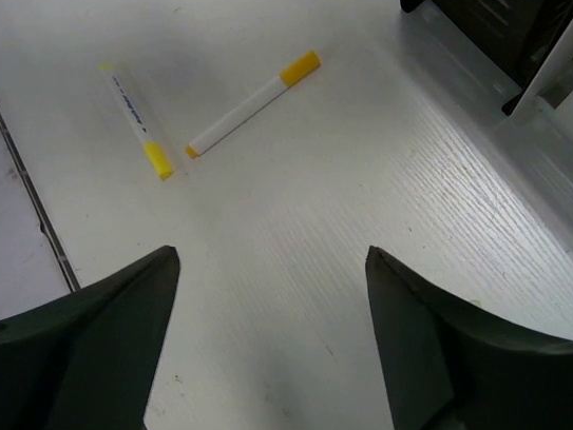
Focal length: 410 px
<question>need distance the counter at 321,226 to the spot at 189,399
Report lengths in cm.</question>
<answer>16.2</answer>
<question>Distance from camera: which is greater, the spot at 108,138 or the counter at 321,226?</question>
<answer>spot at 108,138</answer>
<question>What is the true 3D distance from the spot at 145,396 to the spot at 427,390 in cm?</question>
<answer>7.6</answer>
